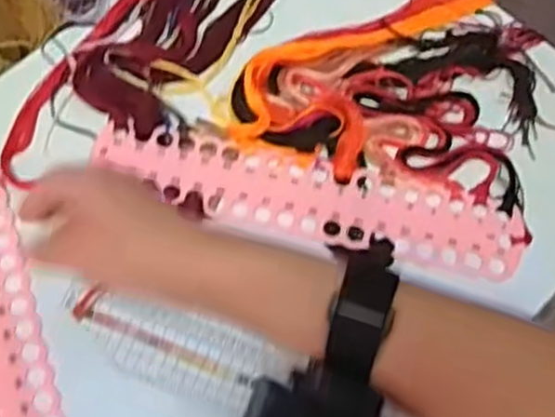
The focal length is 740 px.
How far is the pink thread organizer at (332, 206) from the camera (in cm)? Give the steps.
Endpoints: (90, 153), (525, 250)
Real size ≈ 30.5 cm
Size in the image = √((525 - 90)² + (250 - 153)²) = 446 px
Depth = focal length × real size / size in the image = 740 × 30.5 / 446 = 50.6 cm
